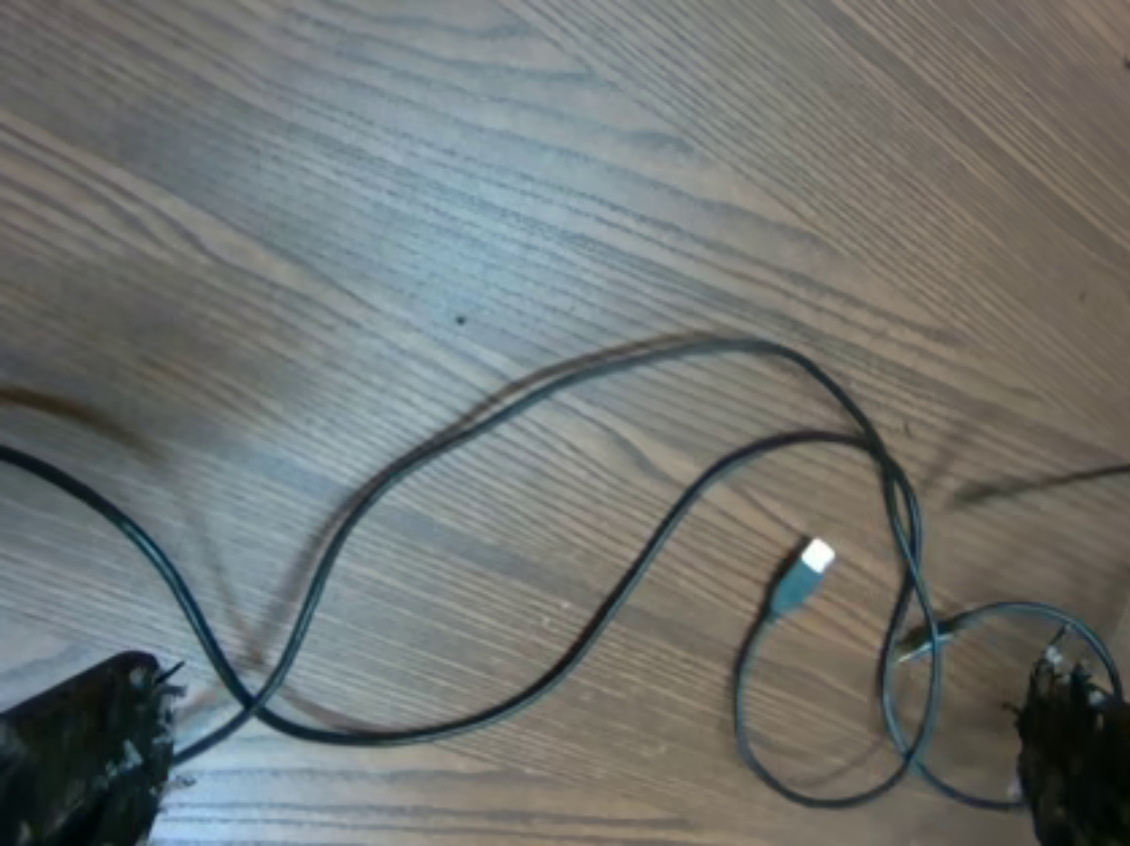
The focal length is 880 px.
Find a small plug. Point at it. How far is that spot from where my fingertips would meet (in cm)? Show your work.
Where the fingertips would meet: pixel (600, 709), depth ≈ 9.5 cm
Small plug: pixel (803, 573), depth ≈ 44.3 cm
Ahead = object depth − fingertip depth = 44.3 − 9.5 = 34.8 cm
Right of the fingertips ≈ 9.8 cm
Down from the fingertips ≈ 5.5 cm
Total distance = √(ahead² + right² + down²) = √(34.8² + 9.8² + 5.5²) = 36.6 cm
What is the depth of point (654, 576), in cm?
41.0
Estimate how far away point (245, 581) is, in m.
0.338
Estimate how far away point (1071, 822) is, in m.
0.086
